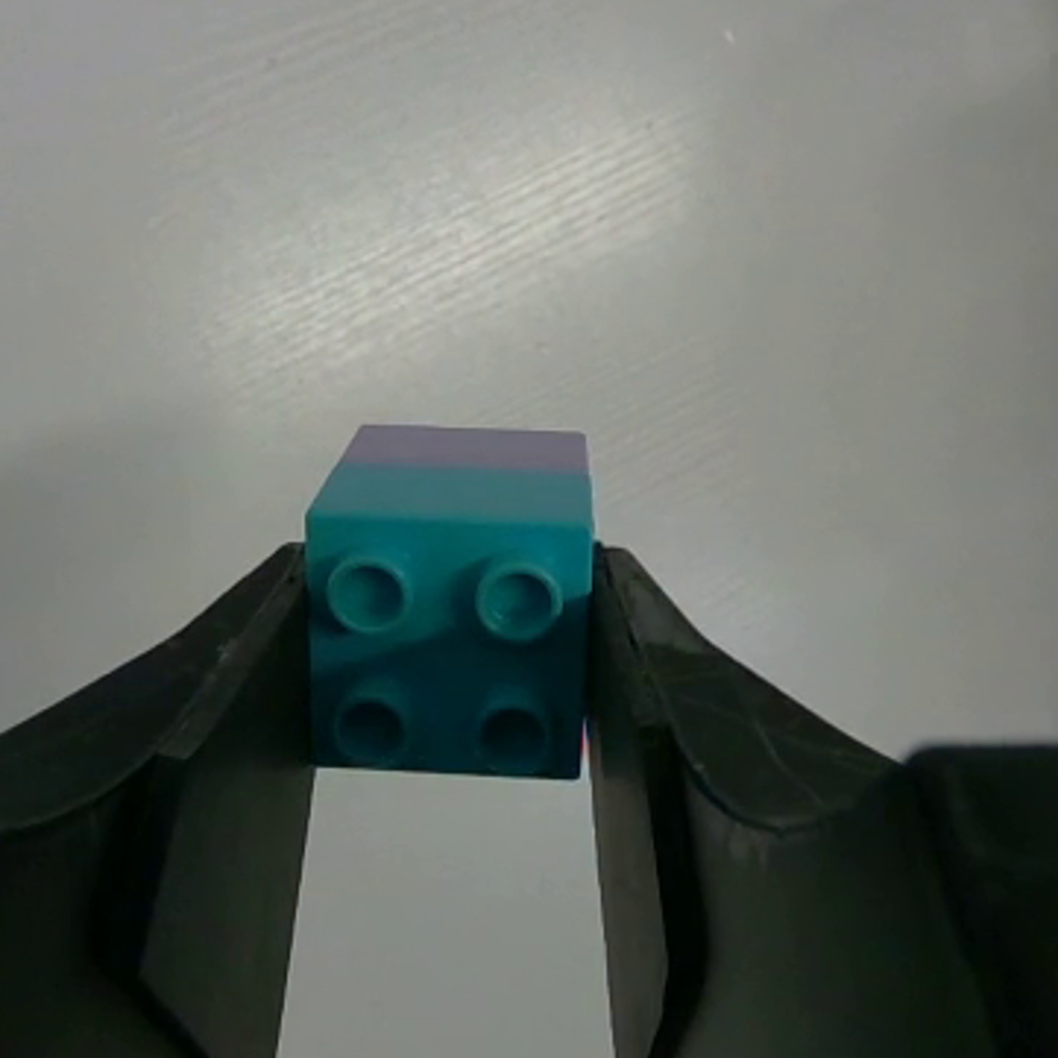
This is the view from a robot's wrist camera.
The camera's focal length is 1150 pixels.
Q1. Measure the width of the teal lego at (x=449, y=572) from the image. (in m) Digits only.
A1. 0.03

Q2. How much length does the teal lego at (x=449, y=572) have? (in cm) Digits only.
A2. 4

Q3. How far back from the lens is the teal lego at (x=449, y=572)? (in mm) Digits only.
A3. 123

